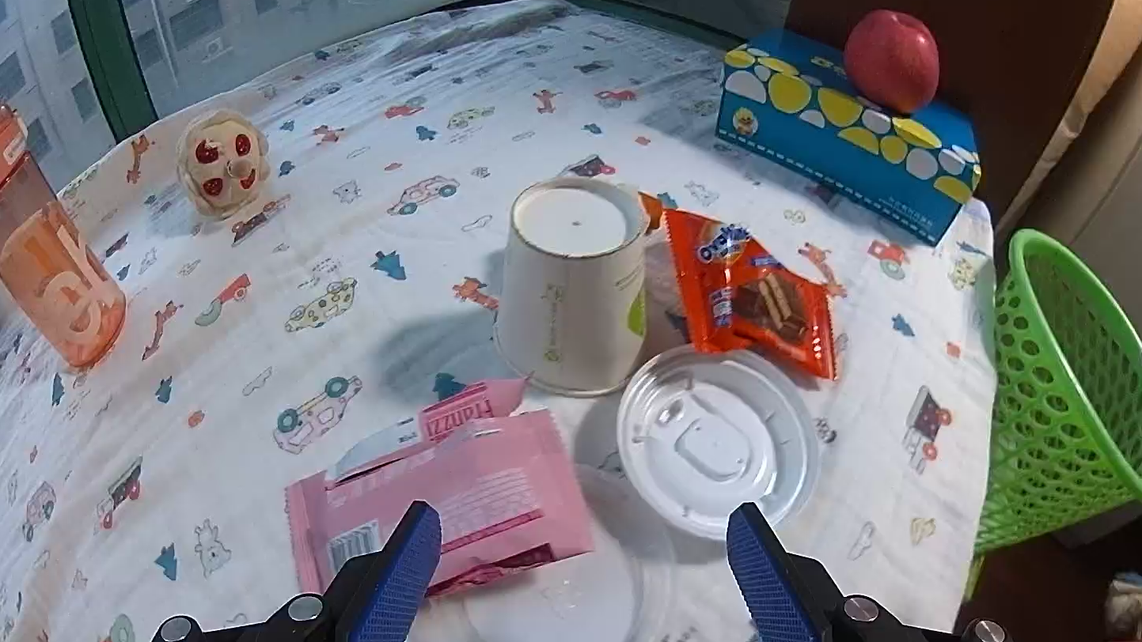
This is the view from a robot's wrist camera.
> For the apple near x=890, y=49 to be kept by the crop, which half of the frame should be trimmed off, left or right?
Left
> If the photo were flipped upside down, which of the orange wafer packet near x=741, y=299 or the pink wrapper near x=503, y=492 would end up nearer the top edge?
The pink wrapper
> If the image is revealed gradually from the bottom up, which of the apple near x=890, y=49 or the pink wrapper near x=503, y=492 appears last?
The apple
> Which side of the orange wafer packet near x=741, y=299, right or left from the camera's view, is farther from the pink wrapper near x=503, y=492 for a hand to reach in?
Right
> To push the pink wrapper near x=503, y=492 away from the white lid near x=715, y=434, should I put my hand on the right or left side of the pink wrapper near x=503, y=492, as seen from the camera?
Right
